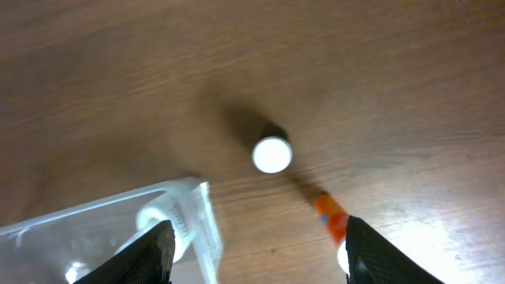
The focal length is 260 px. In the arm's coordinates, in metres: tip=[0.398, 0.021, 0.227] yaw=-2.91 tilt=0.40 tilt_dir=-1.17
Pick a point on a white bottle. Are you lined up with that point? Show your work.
White bottle: at (181, 226)
Spot straight below the gripper: (263, 162)
Offset right in the picture ≈ -0.077 m
Offset up in the picture ≈ -0.052 m
Picture right, in the arm's axes = (cos(yaw), sin(yaw)) = (cos(-2.91), sin(-2.91)) = (-0.973, -0.230)
Picture up, in the arm's axes = (-sin(yaw), cos(yaw)) = (0.230, -0.973)
Move = offset right × picture right + offset up × picture up = -0.077 × (-0.973, -0.230) + (-0.052) × (0.230, -0.973) = (0.063, 0.068) m
Goal = tip + move = (0.398, 0.021) + (0.063, 0.068) = (0.461, 0.089) m
Length of the move = √(0.063² + 0.068²) = 0.093 m
Lined up (within 0.02 m)? 0.093 ≥ 0.02, so no
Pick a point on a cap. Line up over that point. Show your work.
Cap: at (272, 155)
Spot straight below the gripper: (263, 162)
Offset right in the picture ≈ 0.010 m
Offset up in the picture ≈ 0.020 m
Picture right, in the arm's axes = (cos(yaw), sin(yaw)) = (cos(-2.91), sin(-2.91)) = (-0.973, -0.230)
Picture up, in the arm's axes = (-sin(yaw), cos(yaw)) = (0.230, -0.973)
Move = offset right × picture right + offset up × picture up = 0.010 × (-0.973, -0.230) + 0.020 × (0.230, -0.973) = (-0.005, -0.022) m
Goal = tip + move = (0.398, 0.021) + (-0.005, -0.022) = (0.393, -0.001) m
Length of the move = √((-0.005)² + (-0.022)²) = 0.023 m
Lined up before the move (within 0.02 m)? 0.023 ≥ 0.02, so no
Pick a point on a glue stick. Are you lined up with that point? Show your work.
Glue stick: at (331, 217)
Spot straight below the gripper: (263, 162)
Offset right in the picture ≈ 0.069 m
Offset up in the picture ≈ -0.045 m
Picture right, in the arm's axes = (cos(yaw), sin(yaw)) = (cos(-2.91), sin(-2.91)) = (-0.973, -0.230)
Picture up, in the arm's axes = (-sin(yaw), cos(yaw)) = (0.230, -0.973)
Move = offset right × picture right + offset up × picture up = 0.069 × (-0.973, -0.230) + (-0.045) × (0.230, -0.973) = (-0.077, 0.028) m
Goal = tip + move = (0.398, 0.021) + (-0.077, 0.028) = (0.321, 0.049) m
Length of the move = √((-0.077)² + 0.028²) = 0.082 m
Lined up (within 0.02 m)? 0.082 ≥ 0.02, so no
